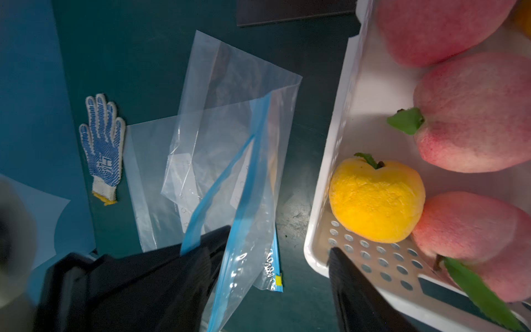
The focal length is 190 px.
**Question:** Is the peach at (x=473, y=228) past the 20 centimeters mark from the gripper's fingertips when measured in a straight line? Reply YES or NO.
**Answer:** NO

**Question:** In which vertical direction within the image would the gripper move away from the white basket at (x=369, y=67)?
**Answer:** Down

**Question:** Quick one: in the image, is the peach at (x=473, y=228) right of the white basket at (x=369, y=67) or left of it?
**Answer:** Right

